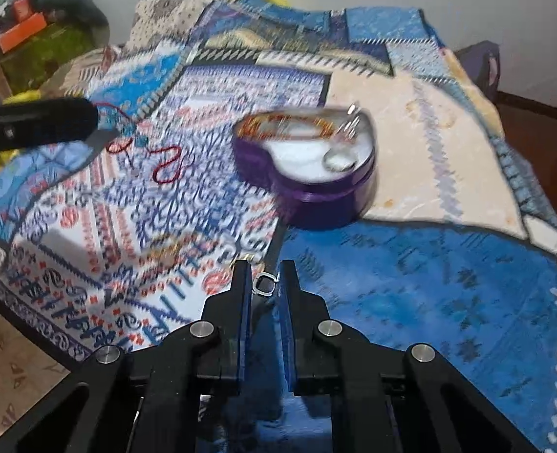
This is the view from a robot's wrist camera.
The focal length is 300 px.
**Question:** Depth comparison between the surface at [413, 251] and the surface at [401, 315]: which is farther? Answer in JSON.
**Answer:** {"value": "surface at [413, 251]"}

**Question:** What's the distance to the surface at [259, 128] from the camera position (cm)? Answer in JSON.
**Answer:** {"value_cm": 20.8}

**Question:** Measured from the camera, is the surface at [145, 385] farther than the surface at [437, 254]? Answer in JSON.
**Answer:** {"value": false}

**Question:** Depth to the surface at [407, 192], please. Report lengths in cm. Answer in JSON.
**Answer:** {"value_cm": 18.7}

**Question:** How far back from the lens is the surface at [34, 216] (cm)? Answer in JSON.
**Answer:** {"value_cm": 15.6}

